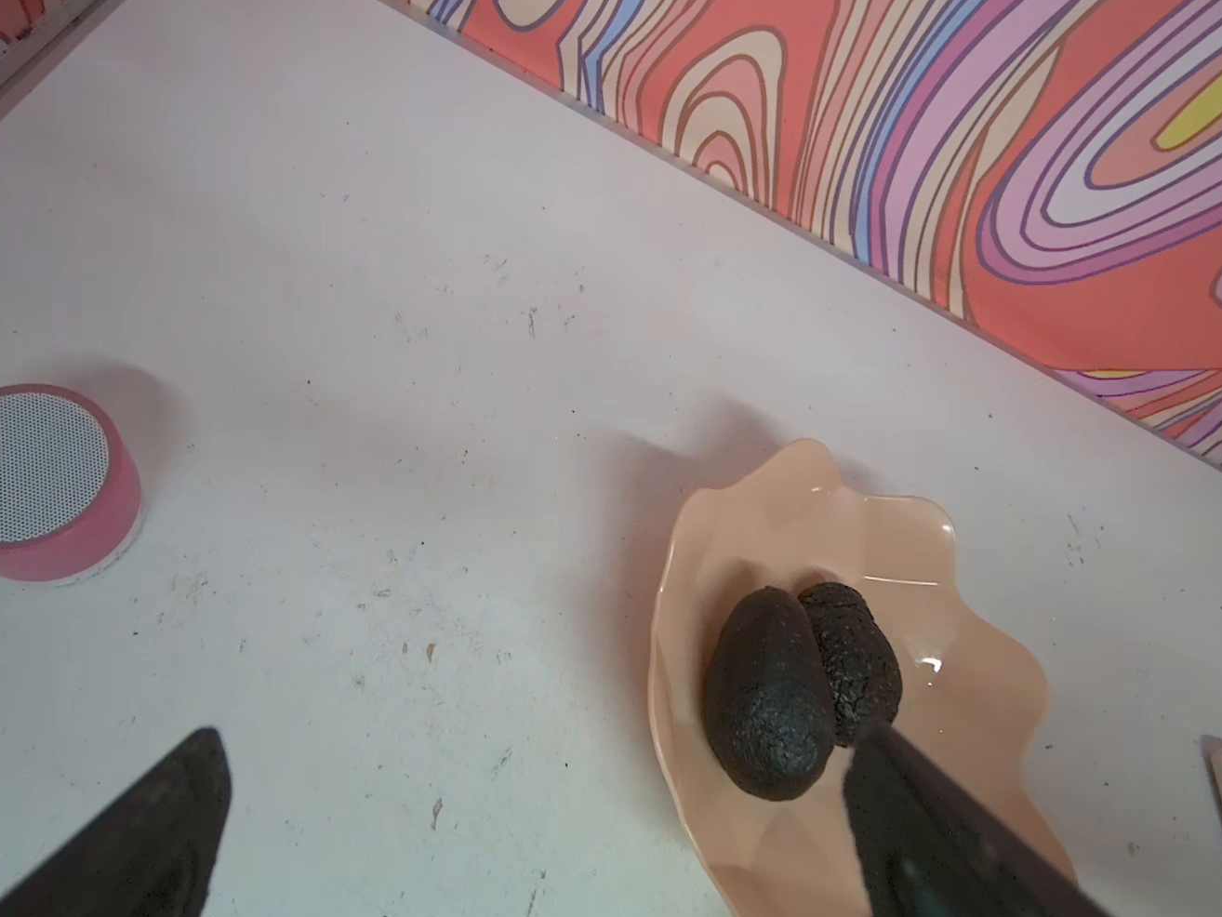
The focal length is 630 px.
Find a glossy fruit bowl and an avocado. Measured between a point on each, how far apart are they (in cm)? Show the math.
Glossy fruit bowl: pixel (791, 528), depth ≈ 38.2 cm
Avocado: pixel (766, 695), depth ≈ 29.8 cm
Difference across the image ≈ 7.6 cm
Depth difference = 38.2 − 29.8 = 8.4 cm
Straight-line distance = √(difference across the image² + depth difference²) = √(7.6² + 8.4²) = 11.3 cm
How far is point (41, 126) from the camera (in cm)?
34.2
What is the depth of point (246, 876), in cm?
24.6
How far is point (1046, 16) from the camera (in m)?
0.43
